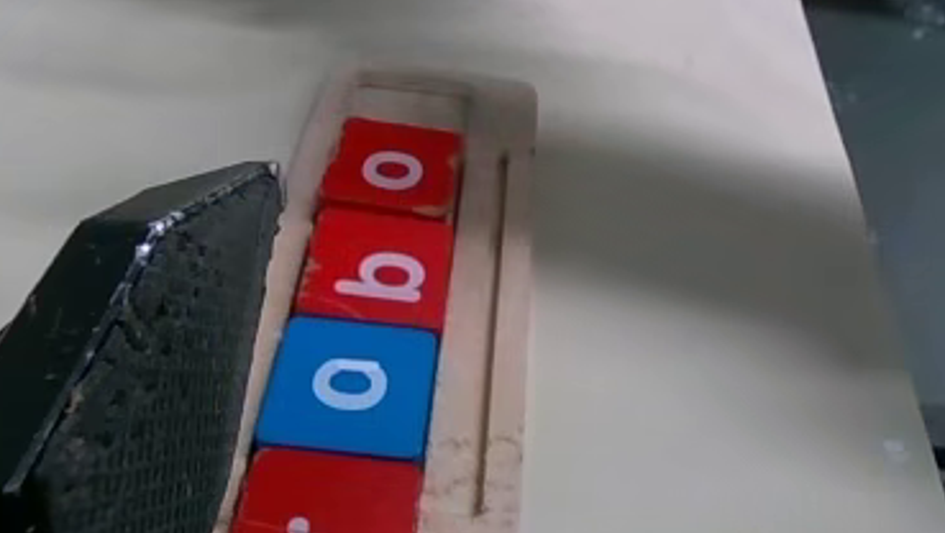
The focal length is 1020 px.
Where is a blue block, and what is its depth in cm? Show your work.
Location: (349, 385)
Endpoints: (270, 379), (430, 397)
Size in pixels = √((430 - 270)² + (397 - 379)²) = 161 px
Physical size ≈ 3.3 cm
Depth = focal length · physical size / size in pixels = 1020 · 3.3 / 161 = 20.9 cm
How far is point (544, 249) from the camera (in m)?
0.259
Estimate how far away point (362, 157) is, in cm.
26.3
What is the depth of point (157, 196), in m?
0.084
